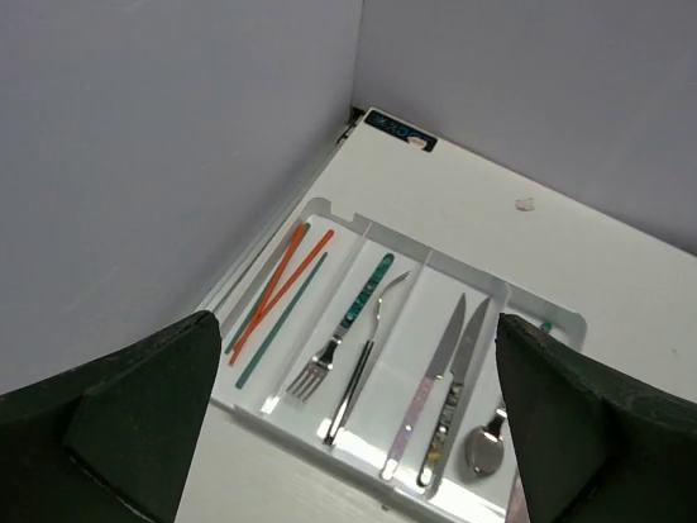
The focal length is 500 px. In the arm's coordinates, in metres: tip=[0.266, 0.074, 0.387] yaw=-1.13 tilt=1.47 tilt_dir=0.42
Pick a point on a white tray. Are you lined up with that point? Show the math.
White tray: pixel (466, 508)
Spot straight below the gripper: (289, 506)
Offset right in the picture: about 0.170 m
Offset up in the picture: about 0.002 m
Picture right, in the arm's axes = (cos(yaw), sin(yaw)) = (cos(-1.13), sin(-1.13)) = (0.427, -0.904)
Picture up, in the arm's axes = (-sin(yaw), cos(yaw)) = (0.904, 0.427)
Move = offset right * picture right + offset up * picture up = 0.170 * (0.427, -0.904) + 0.002 * (0.904, 0.427) = (0.074, -0.153) m
Target = tip + move = (0.266, 0.074) + (0.074, -0.153) = (0.340, -0.079) m
Distance to move = sqrt(0.074^2 + (-0.153)^2) = 0.170 m
Lined up (within 0.02 m)? 0.170 >= 0.02, so no
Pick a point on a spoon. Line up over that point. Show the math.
Spoon: pixel (482, 445)
Spot straight below the gripper: (289, 506)
Offset right in the picture: about 0.185 m
Offset up in the picture: about 0.057 m
Picture right, in the arm's axes = (cos(yaw), sin(yaw)) = (cos(-1.13), sin(-1.13)) = (0.427, -0.904)
Picture up, in the arm's axes = (-sin(yaw), cos(yaw)) = (0.904, 0.427)
Move = offset right * picture right + offset up * picture up = 0.185 * (0.427, -0.904) + 0.057 * (0.904, 0.427) = (0.131, -0.143) m
Target = tip + move = (0.266, 0.074) + (0.131, -0.143) = (0.397, -0.069) m
Distance to move = sqrt(0.131^2 + (-0.143)^2) = 0.194 m
Lined up to begin with (within 0.02 m)? 0.194 >= 0.02, so no
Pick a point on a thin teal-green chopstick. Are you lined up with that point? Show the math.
Thin teal-green chopstick: pixel (272, 334)
Spot straight below the gripper: (289, 506)
Offset right in the picture: about -0.035 m
Offset up in the picture: about 0.168 m
Picture right, in the arm's axes = (cos(yaw), sin(yaw)) = (cos(-1.13), sin(-1.13)) = (0.427, -0.904)
Picture up, in the arm's axes = (-sin(yaw), cos(yaw)) = (0.904, 0.427)
Move = offset right * picture right + offset up * picture up = -0.035 * (0.427, -0.904) + 0.168 * (0.904, 0.427) = (0.137, 0.103) m
Target = tip + move = (0.266, 0.074) + (0.137, 0.103) = (0.403, 0.177) m
Distance to move = sqrt(0.137^2 + 0.103^2) = 0.171 m
Lined up (within 0.02 m)? 0.171 >= 0.02, so no
